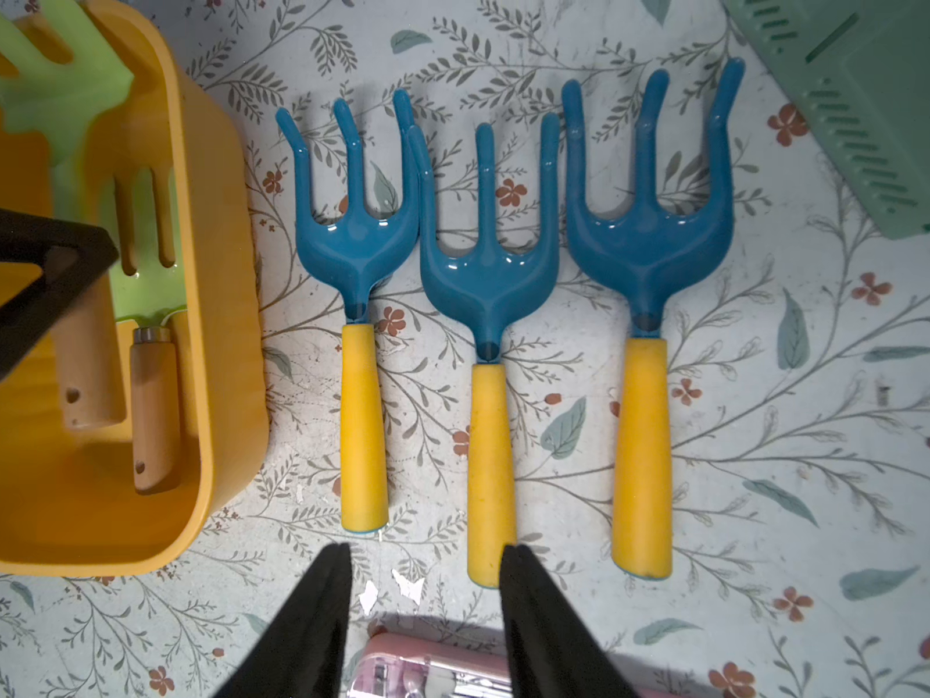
The blue fork @ column 351, row 250 is positioned to the gripper's left.
Measured along the approach axis, the fingertips are short of the blue fork @ column 351, row 250 by fifteen centimetres.
